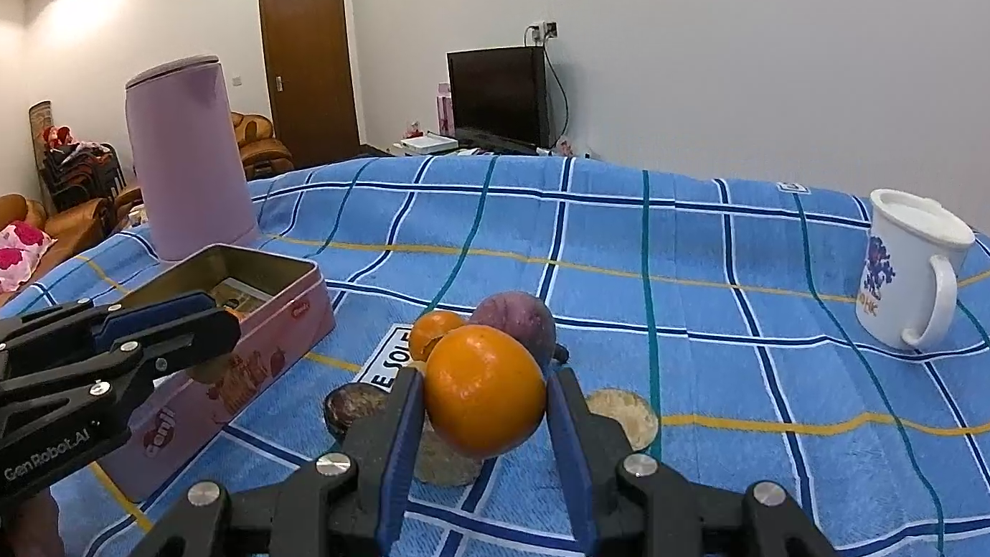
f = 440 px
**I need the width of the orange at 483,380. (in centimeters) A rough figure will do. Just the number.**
3

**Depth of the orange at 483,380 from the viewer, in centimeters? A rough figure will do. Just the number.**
11

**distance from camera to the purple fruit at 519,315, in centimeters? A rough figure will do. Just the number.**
22

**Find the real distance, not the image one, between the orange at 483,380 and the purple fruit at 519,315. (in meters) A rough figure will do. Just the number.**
0.11

